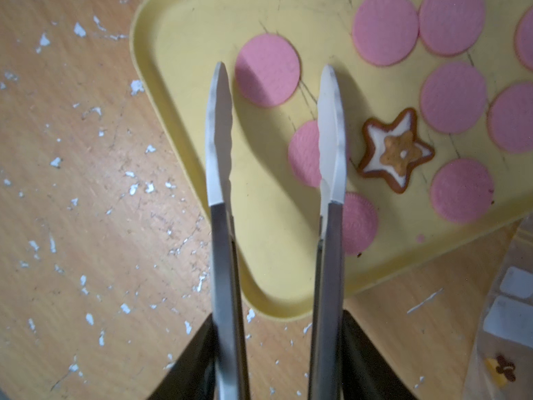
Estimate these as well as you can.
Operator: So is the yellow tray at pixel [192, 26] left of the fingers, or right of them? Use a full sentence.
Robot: To line up with the yellow tray at pixel [192, 26], the gripper must shift left.
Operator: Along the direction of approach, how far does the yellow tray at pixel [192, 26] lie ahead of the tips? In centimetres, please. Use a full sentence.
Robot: The fingertips would draw level with the yellow tray at pixel [192, 26] after a forward move of 11.9 centimetres.
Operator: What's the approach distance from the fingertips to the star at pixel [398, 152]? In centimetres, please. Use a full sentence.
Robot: Along the gripper's pointing direction, the star at pixel [398, 152] lies ahead of the fingertips by 7.8 centimetres.
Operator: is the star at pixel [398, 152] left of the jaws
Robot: No
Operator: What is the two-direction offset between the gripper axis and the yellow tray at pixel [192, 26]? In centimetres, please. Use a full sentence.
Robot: The gripper should go 5.5 centimetres to the left and 11.2 centimetres up.
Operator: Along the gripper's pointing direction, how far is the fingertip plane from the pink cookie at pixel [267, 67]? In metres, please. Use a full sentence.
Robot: The forward offset of the pink cookie at pixel [267, 67] from the gripper's fingertips along the approach axis is 0.110 metres.
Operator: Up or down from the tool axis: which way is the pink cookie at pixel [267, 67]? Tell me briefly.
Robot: Shift up.
